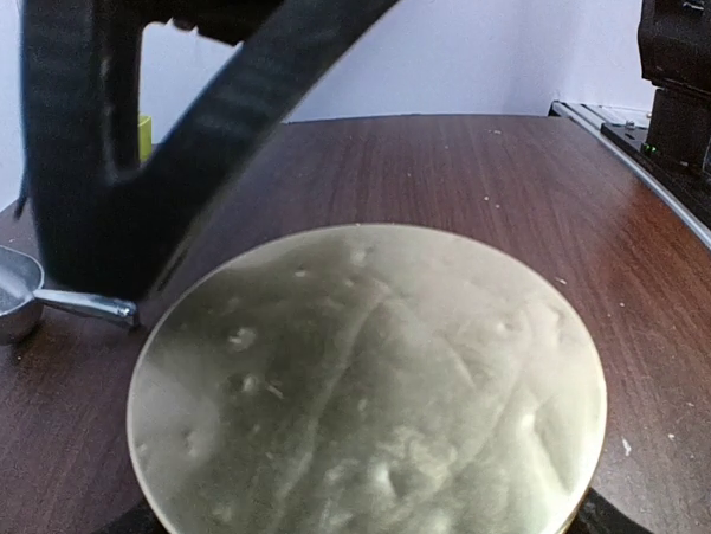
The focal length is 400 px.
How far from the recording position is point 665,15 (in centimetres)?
19.0

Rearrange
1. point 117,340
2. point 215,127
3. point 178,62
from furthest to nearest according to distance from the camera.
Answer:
point 178,62, point 117,340, point 215,127

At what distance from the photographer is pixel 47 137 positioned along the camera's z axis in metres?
0.036

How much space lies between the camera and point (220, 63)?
45.9 cm

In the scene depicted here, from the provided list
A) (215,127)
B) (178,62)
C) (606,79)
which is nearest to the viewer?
(215,127)

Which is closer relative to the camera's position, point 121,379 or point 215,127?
point 215,127

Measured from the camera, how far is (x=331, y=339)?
6.8 cm

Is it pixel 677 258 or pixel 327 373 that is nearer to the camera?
pixel 327 373

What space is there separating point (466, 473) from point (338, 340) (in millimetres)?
31

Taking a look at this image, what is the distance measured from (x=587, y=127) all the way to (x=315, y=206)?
316 mm

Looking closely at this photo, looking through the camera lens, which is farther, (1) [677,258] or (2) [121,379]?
(1) [677,258]

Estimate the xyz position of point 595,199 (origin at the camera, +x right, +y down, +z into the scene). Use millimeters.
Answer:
(164, -47, 235)

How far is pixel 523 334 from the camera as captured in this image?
0.065m

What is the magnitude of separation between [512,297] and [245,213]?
0.219 m

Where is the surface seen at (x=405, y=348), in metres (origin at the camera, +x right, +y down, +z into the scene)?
(0.008, 0.014, 0.065)

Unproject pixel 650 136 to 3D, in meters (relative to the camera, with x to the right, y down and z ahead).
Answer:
(0.253, -0.115, 0.266)

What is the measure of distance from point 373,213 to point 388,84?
292 millimetres

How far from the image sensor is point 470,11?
392mm

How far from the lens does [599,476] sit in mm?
97

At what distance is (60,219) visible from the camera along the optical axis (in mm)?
40

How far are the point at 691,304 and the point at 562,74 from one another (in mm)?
395

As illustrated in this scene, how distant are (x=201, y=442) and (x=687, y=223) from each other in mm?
296

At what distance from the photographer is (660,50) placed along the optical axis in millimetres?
203
